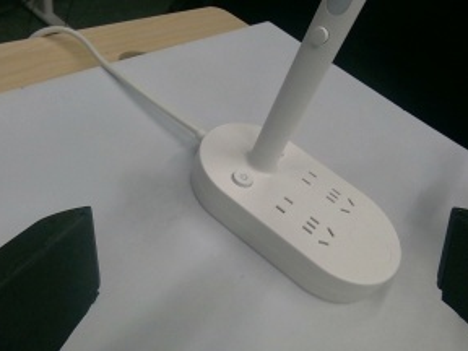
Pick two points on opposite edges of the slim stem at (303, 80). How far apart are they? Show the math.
Actual size: about 2.1 cm
Opposite edges: (288, 72), (317, 87)
Size in pixels = sqrt((317 - 288)^2 + (87 - 72)^2) = 33 px
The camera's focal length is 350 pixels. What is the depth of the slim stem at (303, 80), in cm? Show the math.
Depth = focal length * actual size / size in pixels = 350 * 2.1 / 33 = 22.3 cm
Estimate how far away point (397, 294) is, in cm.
28.2
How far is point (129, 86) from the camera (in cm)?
34.7
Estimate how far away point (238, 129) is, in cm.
30.7
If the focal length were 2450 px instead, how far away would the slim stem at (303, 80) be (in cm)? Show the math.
Depth = focal length * actual size / size in pixels = 2450 * 2.1 / 33 = 155.9 cm
